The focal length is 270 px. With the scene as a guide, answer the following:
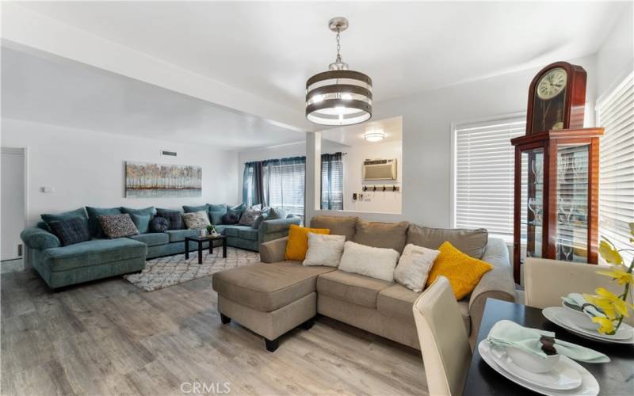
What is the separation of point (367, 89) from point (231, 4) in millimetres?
1017

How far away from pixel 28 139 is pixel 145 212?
2.06 metres

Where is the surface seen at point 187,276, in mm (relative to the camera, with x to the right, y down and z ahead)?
(-1910, 1162, 4039)

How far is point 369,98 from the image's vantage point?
5.90 ft

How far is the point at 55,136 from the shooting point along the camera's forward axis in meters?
4.76

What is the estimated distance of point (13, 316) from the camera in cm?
278

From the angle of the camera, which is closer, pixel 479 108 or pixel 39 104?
pixel 479 108

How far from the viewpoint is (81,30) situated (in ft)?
6.64

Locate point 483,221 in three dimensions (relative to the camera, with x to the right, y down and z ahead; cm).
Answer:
(177, 25, 290)

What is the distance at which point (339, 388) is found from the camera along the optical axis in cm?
179

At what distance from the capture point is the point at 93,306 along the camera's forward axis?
3.06m

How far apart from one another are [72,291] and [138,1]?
361 centimetres

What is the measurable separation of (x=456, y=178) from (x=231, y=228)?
15.3ft

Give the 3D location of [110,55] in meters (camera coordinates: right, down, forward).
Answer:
(-1.63, -1.13, 2.17)

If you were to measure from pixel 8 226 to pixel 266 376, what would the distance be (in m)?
5.75

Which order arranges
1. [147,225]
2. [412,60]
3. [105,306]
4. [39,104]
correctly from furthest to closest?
[147,225]
[39,104]
[105,306]
[412,60]

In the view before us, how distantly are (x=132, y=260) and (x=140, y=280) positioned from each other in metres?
0.44

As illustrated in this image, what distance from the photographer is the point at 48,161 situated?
185 inches

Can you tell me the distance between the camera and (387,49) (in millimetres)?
2256

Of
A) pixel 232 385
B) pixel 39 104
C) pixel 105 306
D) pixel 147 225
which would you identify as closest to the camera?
pixel 232 385

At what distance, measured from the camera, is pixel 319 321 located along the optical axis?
2.74 meters

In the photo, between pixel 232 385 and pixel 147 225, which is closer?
pixel 232 385

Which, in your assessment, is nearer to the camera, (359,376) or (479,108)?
(359,376)
